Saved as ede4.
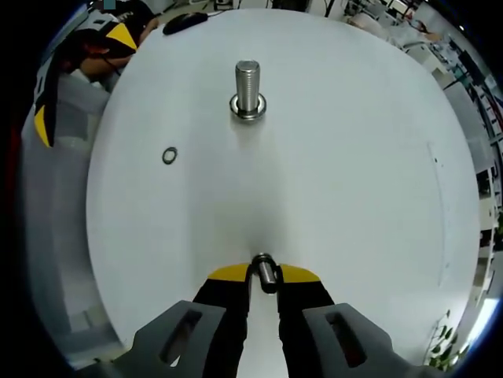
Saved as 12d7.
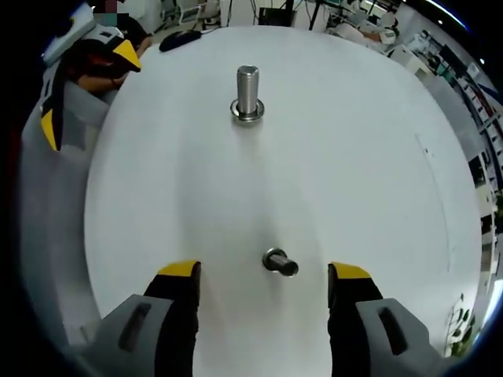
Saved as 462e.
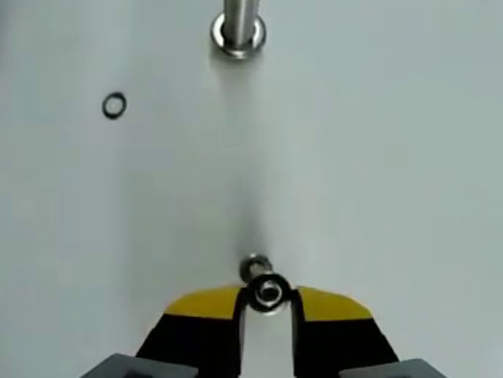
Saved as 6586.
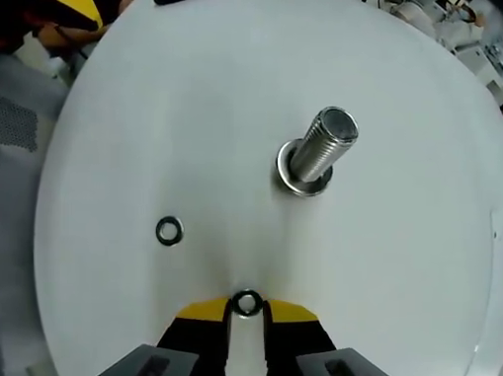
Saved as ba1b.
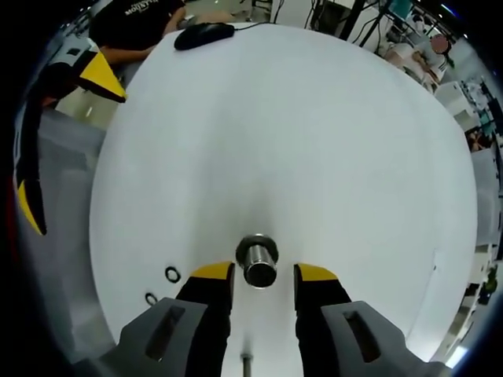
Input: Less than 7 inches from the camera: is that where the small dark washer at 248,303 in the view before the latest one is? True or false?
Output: true
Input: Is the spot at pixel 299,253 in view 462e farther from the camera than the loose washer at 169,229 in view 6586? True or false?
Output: true
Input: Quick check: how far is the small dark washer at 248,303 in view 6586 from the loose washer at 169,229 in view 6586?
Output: about 2.7 inches
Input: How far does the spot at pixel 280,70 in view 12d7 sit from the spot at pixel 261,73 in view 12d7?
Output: about 1.4 inches
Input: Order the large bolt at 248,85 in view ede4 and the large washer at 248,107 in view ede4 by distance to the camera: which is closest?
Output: the large bolt
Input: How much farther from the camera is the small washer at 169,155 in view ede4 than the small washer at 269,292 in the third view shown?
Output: 0.9 inches
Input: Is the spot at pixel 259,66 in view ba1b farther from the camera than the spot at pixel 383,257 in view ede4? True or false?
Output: true
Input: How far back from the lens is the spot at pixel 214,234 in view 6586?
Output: about 5.0 inches
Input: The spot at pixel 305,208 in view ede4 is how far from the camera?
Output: about 5.9 inches
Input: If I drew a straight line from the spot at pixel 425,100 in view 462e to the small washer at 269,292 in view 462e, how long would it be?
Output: about 7.3 inches
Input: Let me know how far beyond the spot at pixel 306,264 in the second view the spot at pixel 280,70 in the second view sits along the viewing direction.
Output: about 3.2 inches
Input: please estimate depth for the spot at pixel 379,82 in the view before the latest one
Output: about 7.0 inches
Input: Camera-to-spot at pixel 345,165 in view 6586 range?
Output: about 5.7 inches
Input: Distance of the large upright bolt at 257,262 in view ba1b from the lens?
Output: about 3.5 inches
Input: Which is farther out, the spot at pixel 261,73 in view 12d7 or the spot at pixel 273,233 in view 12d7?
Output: the spot at pixel 261,73 in view 12d7
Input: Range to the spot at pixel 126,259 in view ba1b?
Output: about 5.6 inches
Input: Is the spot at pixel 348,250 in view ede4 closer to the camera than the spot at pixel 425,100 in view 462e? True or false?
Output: true
